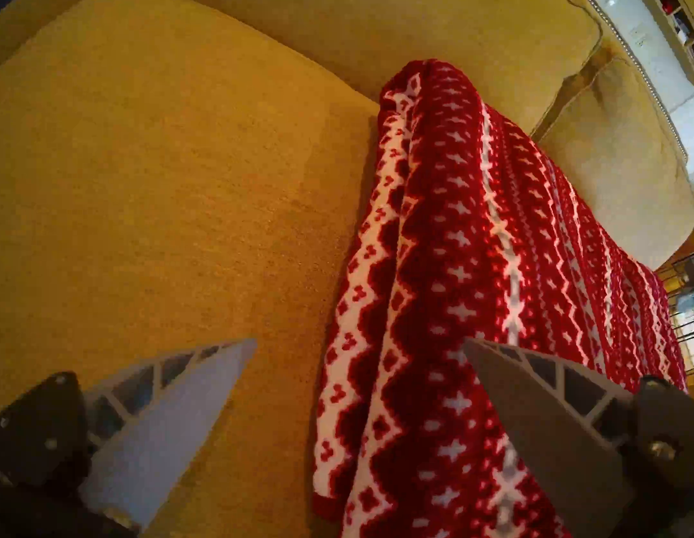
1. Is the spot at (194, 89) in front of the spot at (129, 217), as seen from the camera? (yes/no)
no
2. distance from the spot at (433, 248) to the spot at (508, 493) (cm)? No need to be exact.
approx. 11 centimetres
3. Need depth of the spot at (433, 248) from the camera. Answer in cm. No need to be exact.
approx. 14 centimetres
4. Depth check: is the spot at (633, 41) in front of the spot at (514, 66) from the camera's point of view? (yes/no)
no
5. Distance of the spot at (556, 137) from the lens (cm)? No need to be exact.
approx. 46 centimetres
